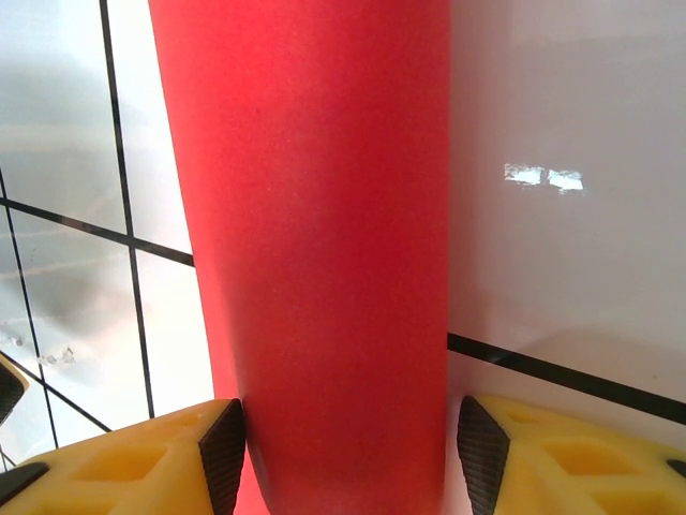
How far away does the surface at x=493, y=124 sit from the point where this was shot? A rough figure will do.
8cm
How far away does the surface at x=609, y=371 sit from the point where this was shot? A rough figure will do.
8cm
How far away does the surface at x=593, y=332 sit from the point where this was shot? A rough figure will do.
8cm
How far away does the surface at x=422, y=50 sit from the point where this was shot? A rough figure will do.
6cm
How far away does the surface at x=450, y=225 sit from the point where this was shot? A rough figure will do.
8cm
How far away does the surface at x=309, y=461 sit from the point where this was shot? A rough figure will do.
8cm
